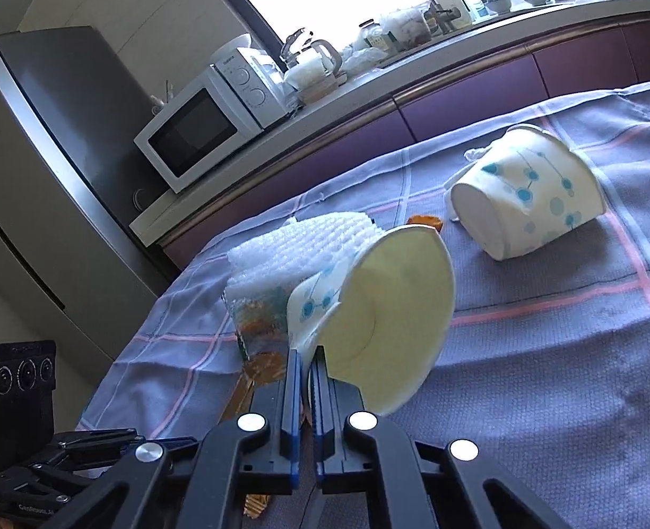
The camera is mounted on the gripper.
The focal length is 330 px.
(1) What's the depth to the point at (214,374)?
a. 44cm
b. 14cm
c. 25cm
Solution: c. 25cm
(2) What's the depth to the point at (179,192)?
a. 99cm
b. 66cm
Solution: a. 99cm
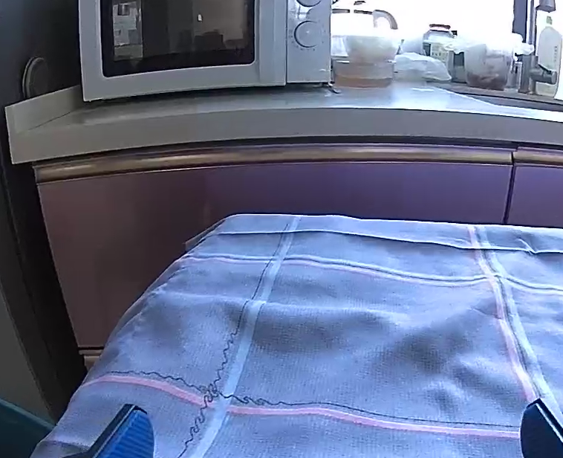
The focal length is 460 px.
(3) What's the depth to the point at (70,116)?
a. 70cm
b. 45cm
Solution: a. 70cm
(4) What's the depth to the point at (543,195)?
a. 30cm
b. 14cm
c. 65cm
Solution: c. 65cm
